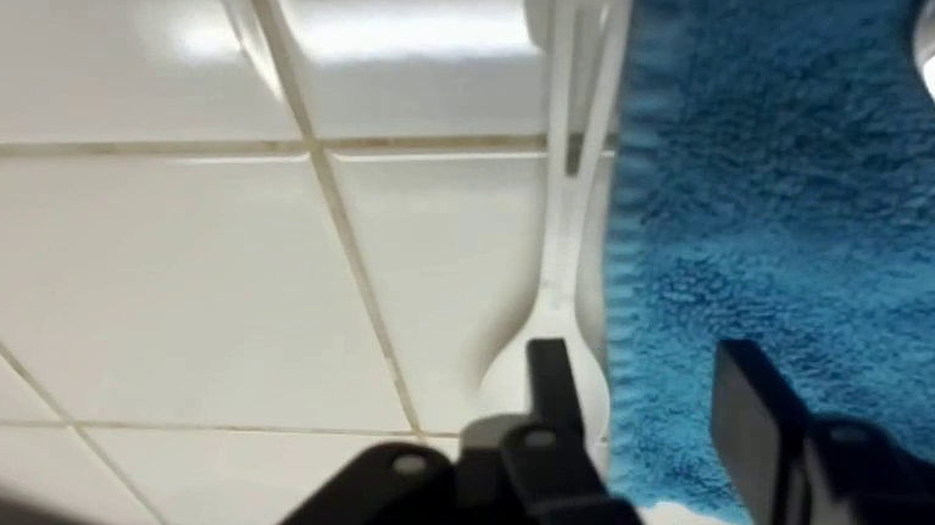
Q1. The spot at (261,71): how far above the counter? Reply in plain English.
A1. The spot at (261,71) is 0.000 meters above the counter.

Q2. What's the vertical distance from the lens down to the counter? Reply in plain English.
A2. The lens's height over the counter is 0.124 meters.

